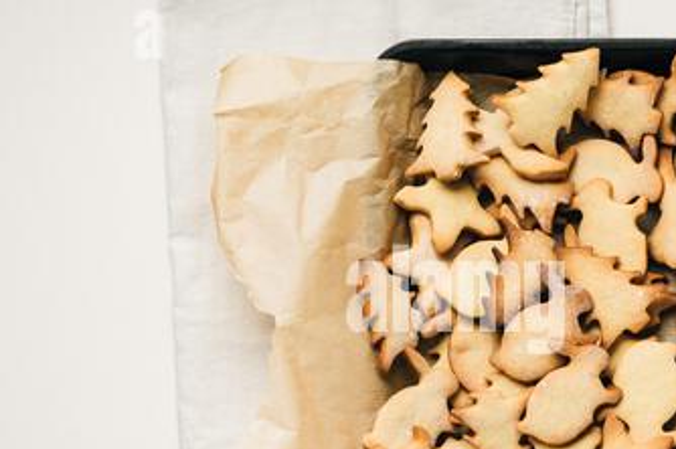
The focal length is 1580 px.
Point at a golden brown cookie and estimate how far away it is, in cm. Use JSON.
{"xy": [616, 292], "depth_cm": 99.1}
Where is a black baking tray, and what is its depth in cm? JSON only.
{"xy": [527, 67], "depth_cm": 101.3}
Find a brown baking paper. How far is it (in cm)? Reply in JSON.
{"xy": [334, 381], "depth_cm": 99.0}
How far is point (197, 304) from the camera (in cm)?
105.5
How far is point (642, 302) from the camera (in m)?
0.99
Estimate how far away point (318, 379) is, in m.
0.98
